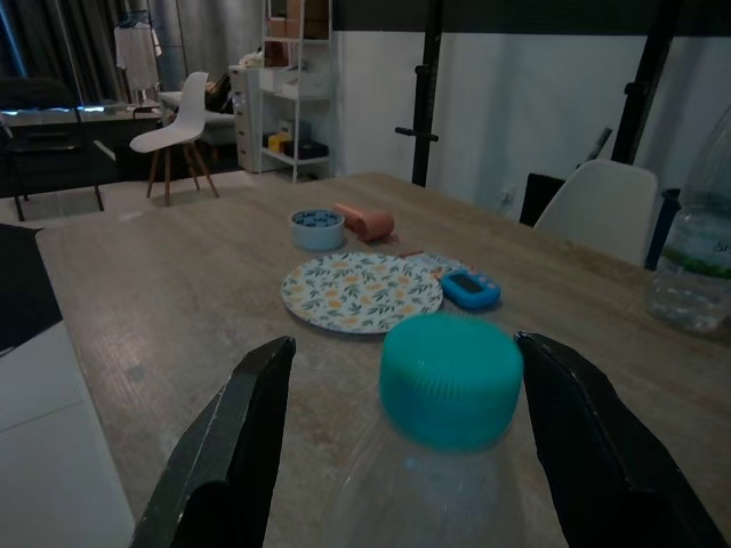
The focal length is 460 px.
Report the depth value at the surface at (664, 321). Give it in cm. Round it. The surface at (664, 321) sits about 52 centimetres away.
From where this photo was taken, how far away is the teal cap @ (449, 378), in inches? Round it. The camera is 4 inches from the teal cap @ (449, 378).
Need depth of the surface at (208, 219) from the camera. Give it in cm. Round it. 75 centimetres from the camera.
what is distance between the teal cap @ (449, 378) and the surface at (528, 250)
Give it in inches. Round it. About 25 inches apart.
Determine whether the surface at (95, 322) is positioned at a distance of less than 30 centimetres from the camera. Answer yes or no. No.
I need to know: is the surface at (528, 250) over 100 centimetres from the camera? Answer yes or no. No.
